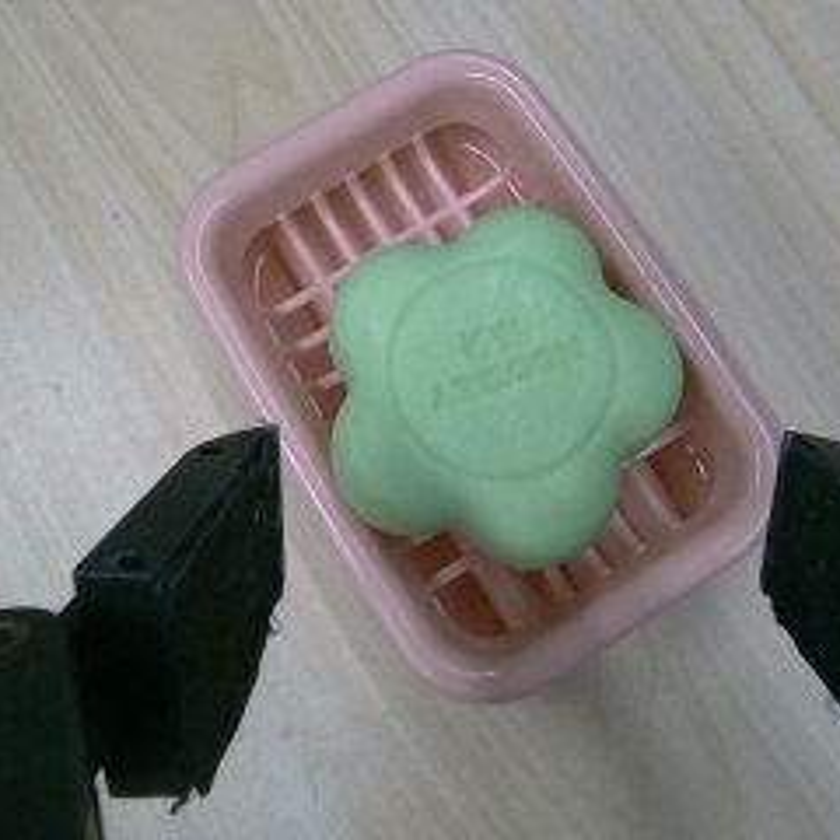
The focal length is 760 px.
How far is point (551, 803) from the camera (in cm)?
16.6
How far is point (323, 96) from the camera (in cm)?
19.7
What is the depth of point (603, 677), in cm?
17.0
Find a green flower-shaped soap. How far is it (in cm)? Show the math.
Pixel: (509, 372)
Endpoints: (505, 211), (505, 561)
Span in pixels = 561 - 211 = 350 px
Physical span ≈ 6.2 cm
Distance = focal length * physical span / span in pixels = 760 * 6.2 / 350 = 13.5 cm
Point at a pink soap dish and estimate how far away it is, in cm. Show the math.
Pixel: (442, 148)
Endpoints: (314, 120), (642, 621)
Span in pixels = sqrt((642 - 314)^2 + (621 - 120)^2) = 599 px
Physical span ≈ 11.9 cm
Distance = focal length * physical span / span in pixels = 760 * 11.9 / 599 = 15.1 cm
